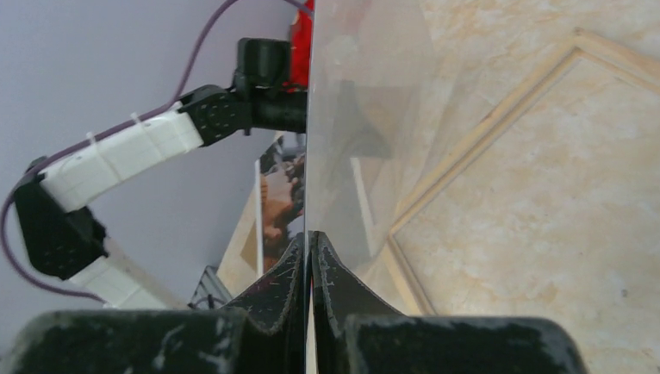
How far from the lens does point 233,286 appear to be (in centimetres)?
79.8

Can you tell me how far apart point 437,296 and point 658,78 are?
0.978 ft

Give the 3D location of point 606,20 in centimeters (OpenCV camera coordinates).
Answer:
(29.1, -17.6, 39.4)

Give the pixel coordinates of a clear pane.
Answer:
[361, 82]

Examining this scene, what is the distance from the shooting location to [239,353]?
0.115 ft

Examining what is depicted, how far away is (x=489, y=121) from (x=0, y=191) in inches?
33.07

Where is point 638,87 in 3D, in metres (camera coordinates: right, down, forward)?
(0.288, -0.093, 0.351)

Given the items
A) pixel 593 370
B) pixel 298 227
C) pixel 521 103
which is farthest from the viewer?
pixel 298 227

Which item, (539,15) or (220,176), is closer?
(539,15)

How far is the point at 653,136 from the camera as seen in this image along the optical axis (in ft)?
1.081

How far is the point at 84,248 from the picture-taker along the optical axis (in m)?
0.438

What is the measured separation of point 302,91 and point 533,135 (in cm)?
29.2

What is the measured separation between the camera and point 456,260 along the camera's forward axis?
0.430 metres

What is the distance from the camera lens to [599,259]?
1.076 ft

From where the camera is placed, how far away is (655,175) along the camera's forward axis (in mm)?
319

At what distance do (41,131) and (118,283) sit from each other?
0.406 metres

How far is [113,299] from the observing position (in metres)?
0.491

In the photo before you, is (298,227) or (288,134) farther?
(288,134)
